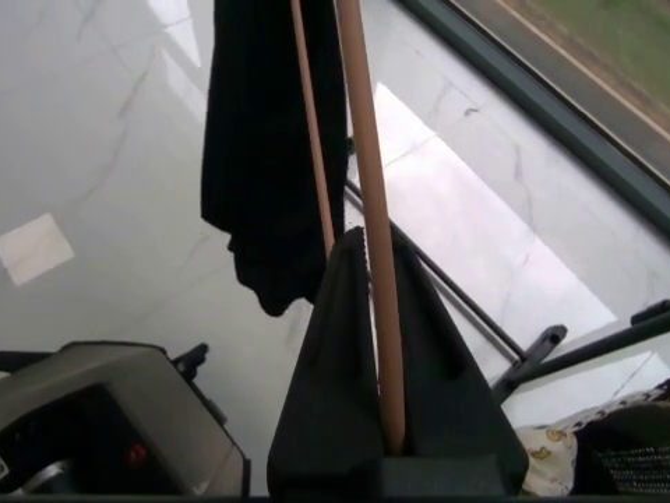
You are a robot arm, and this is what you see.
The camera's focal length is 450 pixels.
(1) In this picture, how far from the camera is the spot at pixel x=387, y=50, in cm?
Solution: I'd say 144.2 cm.
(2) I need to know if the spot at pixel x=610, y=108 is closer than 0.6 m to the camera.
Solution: No
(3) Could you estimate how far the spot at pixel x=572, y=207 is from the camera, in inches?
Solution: I'd estimate 49.9 in.
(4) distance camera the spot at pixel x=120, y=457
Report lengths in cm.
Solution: Looks like 70.2 cm.
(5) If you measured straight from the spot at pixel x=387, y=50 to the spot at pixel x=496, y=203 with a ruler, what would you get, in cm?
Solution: It comes to 61.1 cm.
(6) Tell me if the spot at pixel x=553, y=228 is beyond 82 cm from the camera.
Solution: Yes
